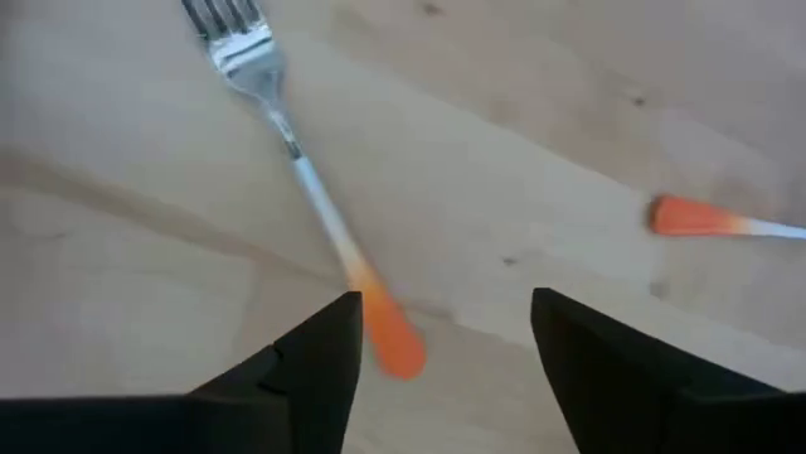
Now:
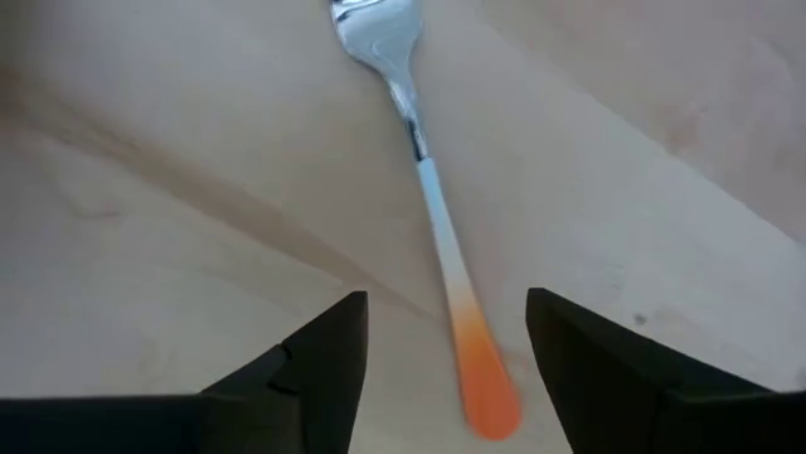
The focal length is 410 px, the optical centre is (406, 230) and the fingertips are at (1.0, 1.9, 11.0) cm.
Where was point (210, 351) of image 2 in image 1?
[151, 338]
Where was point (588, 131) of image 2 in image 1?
[429, 119]
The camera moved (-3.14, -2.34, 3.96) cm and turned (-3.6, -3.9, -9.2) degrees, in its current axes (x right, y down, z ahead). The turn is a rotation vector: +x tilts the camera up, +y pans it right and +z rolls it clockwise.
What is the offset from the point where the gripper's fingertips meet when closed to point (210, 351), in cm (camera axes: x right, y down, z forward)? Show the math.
Match in image 1: (151, 338)
Lens distortion: small
Corrected for the turn = (151, 338) rotated by (3.6, 3.9, 9.2) degrees = (180, 270)
Parallax in y = 270 - 351 = -81 px
Pixels from centre = 270 - 230 = 40 px
Depth = (focal length × move down - pixels from centre × move ahead) / parallax = (410 × (-2.34) - 40 × 3.96) / (-81) = (-959.4 - 158.4) / (-81) = -1117.8 / (-81) = 13.8 cm
Right of the camera = (x - centre x) × depth / focal length = (210 - 406) × 13.8 / 410 = -6.6 cm
Down from the camera = (y - centre y) × depth / focal length = (351 - 230) × 13.8 / 410 = 4.1 cm
From the fingertips = (right, down, depth) - fingertips = (-6.6, 4.1, 13.8) - (1.0, 1.9, 11.0) = (-7.6, 2.2, 2.8) cm
Would closing now pinch that exact spot? no
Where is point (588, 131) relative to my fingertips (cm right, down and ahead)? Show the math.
Match in image 1: (429, 119)
Lens distortion: small
Corrected for the turn = (429, 119) rotated by (3.6, 3.9, 9.2) degrees = (478, 98)
Parallax in x = 478 - 588 = -110 px
Pixels from centre = 478 - 406 = 72 px
Depth = (focal length × move right - pixels from centre × move ahead) / parallax = (410 × (-3.14) - 72 × 3.96) / (-110) = (-1287.4 - 285.12) / (-110) = -1572.52 / (-110) = 14.3 cm
Right of the camera = (x - centre x) × depth / focal length = (588 - 406) × 14.3 / 410 = 6.3 cm
Down from the camera = (y - centre y) × depth / focal length = (131 - 230) × 14.3 / 410 = -3.5 cm
From the fingertips = (right, down, depth) - fingertips = (6.3, -3.5, 14.3) - (1.0, 1.9, 11.0) = (5.3, -5.4, 3.3) cm
Would closing now pinch that exact spot? no
